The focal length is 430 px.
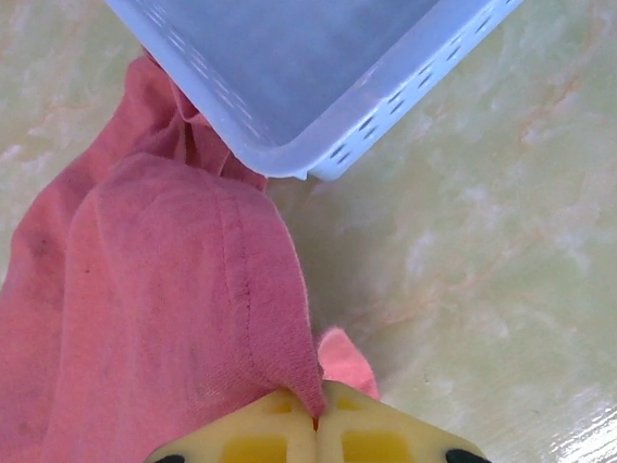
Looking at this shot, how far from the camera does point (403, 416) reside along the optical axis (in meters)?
0.07

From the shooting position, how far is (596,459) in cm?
16.6

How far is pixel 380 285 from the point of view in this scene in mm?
194

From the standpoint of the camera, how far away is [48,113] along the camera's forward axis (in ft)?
0.83

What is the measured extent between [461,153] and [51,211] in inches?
8.36

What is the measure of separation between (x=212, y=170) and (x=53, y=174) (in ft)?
0.36

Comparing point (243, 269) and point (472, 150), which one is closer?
point (243, 269)

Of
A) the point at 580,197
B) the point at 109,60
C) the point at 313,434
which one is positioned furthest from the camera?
the point at 109,60

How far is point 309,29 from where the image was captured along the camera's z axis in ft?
0.69

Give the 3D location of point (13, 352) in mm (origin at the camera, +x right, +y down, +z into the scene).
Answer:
(-166, 68, 234)

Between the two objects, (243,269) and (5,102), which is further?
(5,102)

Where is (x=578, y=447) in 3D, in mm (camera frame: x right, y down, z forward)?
(109, 87, 168)

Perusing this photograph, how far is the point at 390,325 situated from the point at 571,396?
0.08 metres

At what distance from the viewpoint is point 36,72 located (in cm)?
25.9

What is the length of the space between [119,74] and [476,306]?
22.6cm

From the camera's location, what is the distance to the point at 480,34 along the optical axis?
0.18m

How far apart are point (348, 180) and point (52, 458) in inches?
8.34

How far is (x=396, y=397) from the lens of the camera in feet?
0.62

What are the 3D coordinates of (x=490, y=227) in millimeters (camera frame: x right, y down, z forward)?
(78, -2, 182)

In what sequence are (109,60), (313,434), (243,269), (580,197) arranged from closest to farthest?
(313,434) → (243,269) → (580,197) → (109,60)

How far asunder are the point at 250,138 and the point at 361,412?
3.24 inches

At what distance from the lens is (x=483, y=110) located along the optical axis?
0.610 feet

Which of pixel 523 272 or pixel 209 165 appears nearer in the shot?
pixel 523 272
